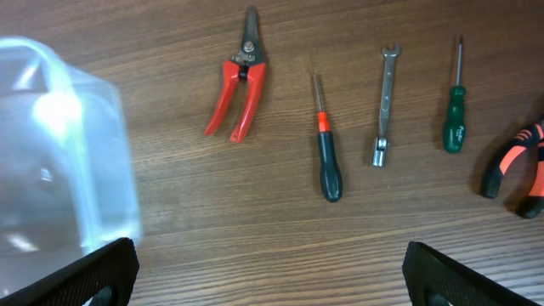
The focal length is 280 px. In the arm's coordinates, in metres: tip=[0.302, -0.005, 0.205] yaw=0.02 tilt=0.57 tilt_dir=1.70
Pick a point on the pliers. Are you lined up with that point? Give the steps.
Pliers: at (244, 67)
Going straight down, the gripper lands at: (284, 210)
Offset right in the image: about -0.047 m
Offset up in the image: about 0.168 m
Image right, in the arm's axes = (cos(yaw), sin(yaw)) = (cos(0.02), sin(0.02)) = (1.000, 0.020)
Image up, in the arm's axes = (-sin(yaw), cos(yaw)) = (-0.020, 1.000)
Move = offset right * image right + offset up * image up = -0.047 * (1.000, 0.020) + 0.168 * (-0.020, 1.000) = (-0.050, 0.167) m
Goal = tip + move = (0.302, -0.005) + (-0.050, 0.167) = (0.252, 0.162) m
Distance to move = sqrt((-0.050)^2 + 0.167^2) = 0.174 m
Lined up (within 0.02 m)? 0.174 >= 0.02, so no
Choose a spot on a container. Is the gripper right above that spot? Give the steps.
Container: at (69, 199)
Going straight down, the gripper lands at: (284, 210)
Offset right in the image: about -0.266 m
Offset up in the image: about 0.010 m
Image right, in the arm's axes = (cos(yaw), sin(yaw)) = (cos(0.02), sin(0.02)) = (1.000, 0.020)
Image up, in the arm's axes = (-sin(yaw), cos(yaw)) = (-0.020, 1.000)
Move = offset right * image right + offset up * image up = -0.266 * (1.000, 0.020) + 0.010 * (-0.020, 1.000) = (-0.266, 0.005) m
Goal = tip + move = (0.302, -0.005) + (-0.266, 0.005) = (0.036, 0.000) m
Distance to move = sqrt((-0.266)^2 + 0.005^2) = 0.266 m
Lined up (within 0.02 m)? 0.266 >= 0.02, so no
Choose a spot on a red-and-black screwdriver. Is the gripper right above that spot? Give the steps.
Red-and-black screwdriver: at (331, 177)
Going straight down, the gripper lands at: (284, 210)
Offset right in the image: about 0.051 m
Offset up in the image: about 0.037 m
Image right, in the arm's axes = (cos(yaw), sin(yaw)) = (cos(0.02), sin(0.02)) = (1.000, 0.020)
Image up, in the arm's axes = (-sin(yaw), cos(yaw)) = (-0.020, 1.000)
Move = offset right * image right + offset up * image up = 0.051 * (1.000, 0.020) + 0.037 * (-0.020, 1.000) = (0.050, 0.038) m
Goal = tip + move = (0.302, -0.005) + (0.050, 0.038) = (0.352, 0.033) m
Distance to move = sqrt(0.050^2 + 0.038^2) = 0.063 m
Lined up (within 0.02 m)? 0.063 >= 0.02, so no
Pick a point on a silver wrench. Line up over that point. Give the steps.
Silver wrench: at (389, 54)
Going straight down, the gripper lands at: (284, 210)
Offset right in the image: about 0.124 m
Offset up in the image: about 0.180 m
Image right, in the arm's axes = (cos(yaw), sin(yaw)) = (cos(0.02), sin(0.02)) = (1.000, 0.020)
Image up, in the arm's axes = (-sin(yaw), cos(yaw)) = (-0.020, 1.000)
Move = offset right * image right + offset up * image up = 0.124 * (1.000, 0.020) + 0.180 * (-0.020, 1.000) = (0.120, 0.182) m
Goal = tip + move = (0.302, -0.005) + (0.120, 0.182) = (0.422, 0.177) m
Distance to move = sqrt(0.120^2 + 0.182^2) = 0.218 m
Lined up before moving (within 0.02 m)? 0.218 >= 0.02, so no
